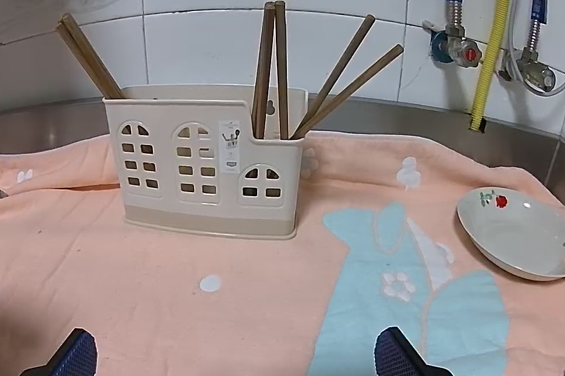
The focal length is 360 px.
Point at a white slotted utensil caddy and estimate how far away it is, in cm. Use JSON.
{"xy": [193, 169], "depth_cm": 33.4}
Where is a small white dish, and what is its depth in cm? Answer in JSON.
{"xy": [519, 232], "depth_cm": 34.4}
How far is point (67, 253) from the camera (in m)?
0.34
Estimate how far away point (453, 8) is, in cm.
30.4
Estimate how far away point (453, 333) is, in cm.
25.0
